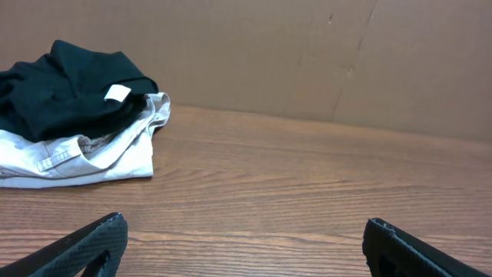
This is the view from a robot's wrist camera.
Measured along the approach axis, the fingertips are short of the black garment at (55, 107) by 20.2cm.
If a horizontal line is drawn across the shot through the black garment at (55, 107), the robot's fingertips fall below it.
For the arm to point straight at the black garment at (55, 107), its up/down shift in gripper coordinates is 2.1cm down.
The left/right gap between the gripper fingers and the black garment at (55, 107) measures 22.2cm left.
